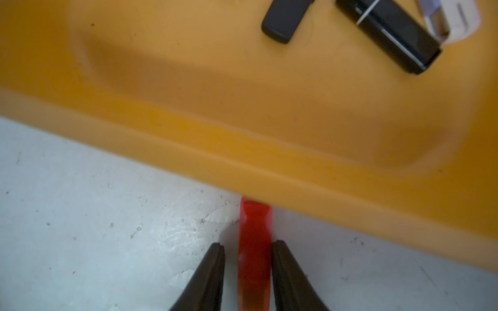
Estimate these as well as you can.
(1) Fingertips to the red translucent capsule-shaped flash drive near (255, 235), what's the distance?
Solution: approximately 15 millimetres
